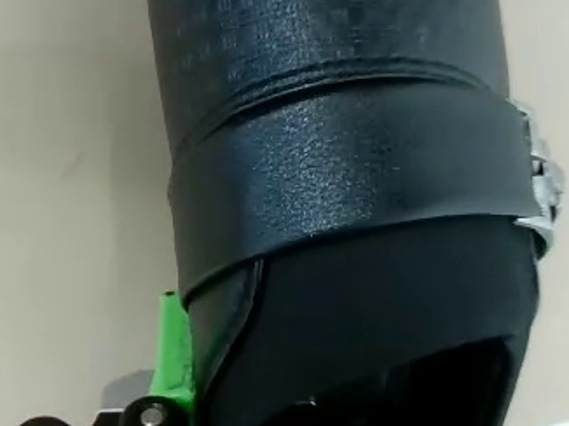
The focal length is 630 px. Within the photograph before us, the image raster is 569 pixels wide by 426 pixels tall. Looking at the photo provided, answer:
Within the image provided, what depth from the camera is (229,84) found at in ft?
0.343

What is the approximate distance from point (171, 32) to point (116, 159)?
65 mm

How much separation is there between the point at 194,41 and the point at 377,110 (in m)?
0.036

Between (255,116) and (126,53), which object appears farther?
(126,53)

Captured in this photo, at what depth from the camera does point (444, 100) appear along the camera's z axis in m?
0.101

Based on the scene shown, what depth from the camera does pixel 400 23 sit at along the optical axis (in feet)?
0.336

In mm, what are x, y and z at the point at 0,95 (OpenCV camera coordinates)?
(-74, -31, 152)

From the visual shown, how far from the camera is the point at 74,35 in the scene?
0.152 m

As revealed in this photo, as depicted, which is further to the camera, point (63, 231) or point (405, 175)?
point (63, 231)

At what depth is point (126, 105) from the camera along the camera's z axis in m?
0.164

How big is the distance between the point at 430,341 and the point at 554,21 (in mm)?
144

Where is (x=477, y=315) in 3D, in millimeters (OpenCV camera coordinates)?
(30, 16, 96)

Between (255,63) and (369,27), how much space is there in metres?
0.020

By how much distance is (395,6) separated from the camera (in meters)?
0.103

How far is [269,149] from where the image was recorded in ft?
0.327

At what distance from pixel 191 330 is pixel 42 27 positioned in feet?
0.295

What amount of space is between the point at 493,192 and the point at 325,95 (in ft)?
0.104

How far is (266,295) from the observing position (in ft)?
0.319

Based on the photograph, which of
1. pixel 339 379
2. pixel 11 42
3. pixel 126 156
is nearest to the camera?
pixel 339 379

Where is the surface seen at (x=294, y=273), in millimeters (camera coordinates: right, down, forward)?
(2, 9, 96)

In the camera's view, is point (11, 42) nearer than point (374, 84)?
No

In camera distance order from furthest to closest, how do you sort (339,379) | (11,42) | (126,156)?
(126,156)
(11,42)
(339,379)

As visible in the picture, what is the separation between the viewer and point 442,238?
96 mm
